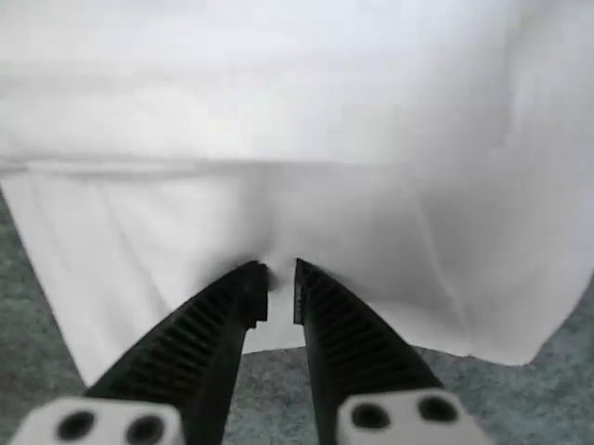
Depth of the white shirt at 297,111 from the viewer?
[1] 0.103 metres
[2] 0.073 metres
[1] 0.103 metres
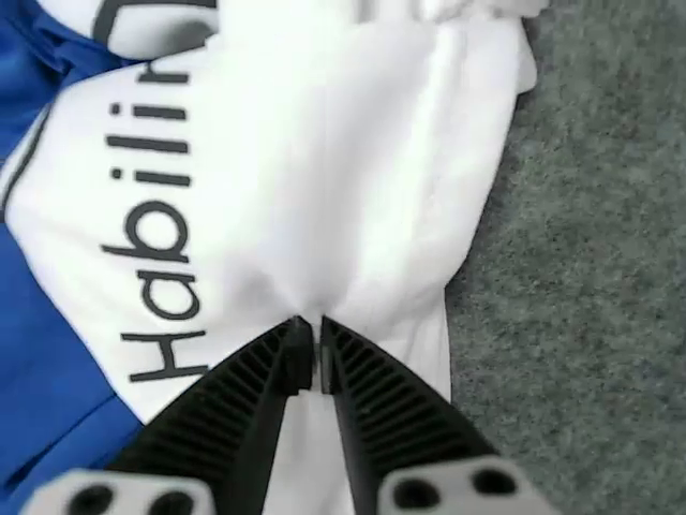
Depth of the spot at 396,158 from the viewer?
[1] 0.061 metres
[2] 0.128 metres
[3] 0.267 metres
[2] 0.128 metres
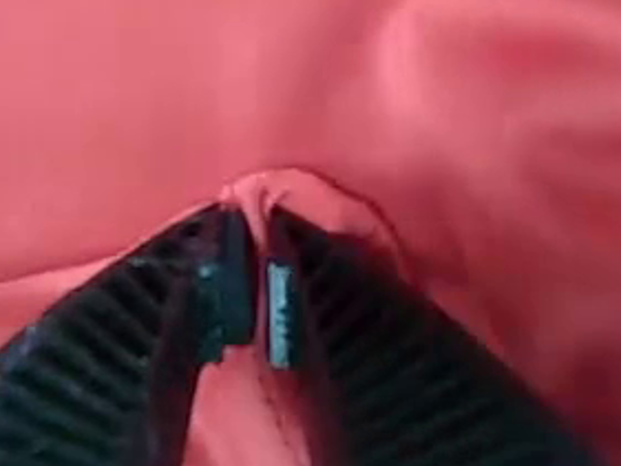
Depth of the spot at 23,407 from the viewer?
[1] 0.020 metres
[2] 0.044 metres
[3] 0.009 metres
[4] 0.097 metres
[4] 0.097 metres
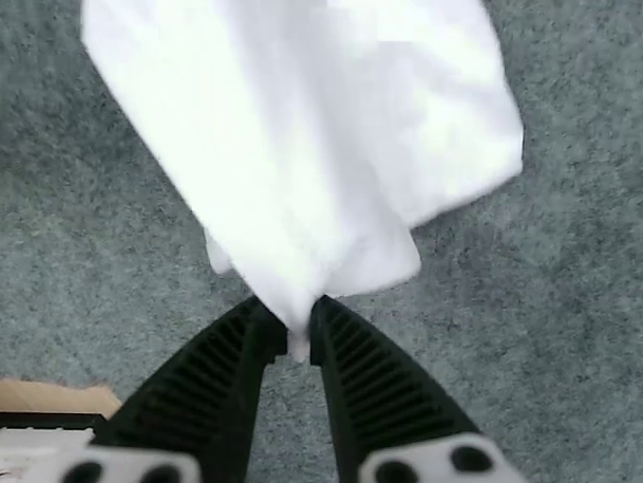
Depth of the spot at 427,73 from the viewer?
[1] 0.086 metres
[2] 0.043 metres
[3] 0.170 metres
[3] 0.170 metres
